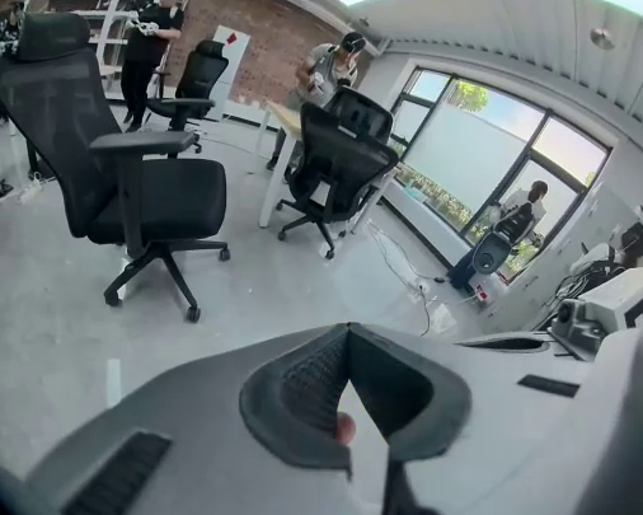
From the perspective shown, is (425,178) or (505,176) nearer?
(505,176)

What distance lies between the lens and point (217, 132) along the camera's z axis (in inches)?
89.97

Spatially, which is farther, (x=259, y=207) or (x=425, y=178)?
(x=425, y=178)

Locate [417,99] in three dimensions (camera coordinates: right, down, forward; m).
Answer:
(1.703, -2.848, 2.522)

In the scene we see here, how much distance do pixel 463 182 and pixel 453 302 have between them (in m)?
1.775

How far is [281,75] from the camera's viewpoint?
2.658 metres

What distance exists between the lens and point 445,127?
2278 millimetres

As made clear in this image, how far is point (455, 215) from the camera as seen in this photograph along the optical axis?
7.795 ft

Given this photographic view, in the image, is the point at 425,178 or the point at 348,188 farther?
the point at 425,178

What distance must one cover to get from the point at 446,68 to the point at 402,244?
312.9 cm

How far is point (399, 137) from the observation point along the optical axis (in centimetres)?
300.3

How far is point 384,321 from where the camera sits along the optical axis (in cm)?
123.2

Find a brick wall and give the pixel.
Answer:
(256, 34)

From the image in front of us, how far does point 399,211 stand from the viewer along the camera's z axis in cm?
283.7

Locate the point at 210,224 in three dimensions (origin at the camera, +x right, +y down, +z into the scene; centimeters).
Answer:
(-35.6, -9.8, 57.0)

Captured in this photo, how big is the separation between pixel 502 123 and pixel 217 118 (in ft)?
14.391

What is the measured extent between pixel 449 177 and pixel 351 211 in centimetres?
230.2

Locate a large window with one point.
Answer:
(494, 165)

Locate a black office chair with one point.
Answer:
(126, 185)

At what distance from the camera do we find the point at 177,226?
20.19 inches
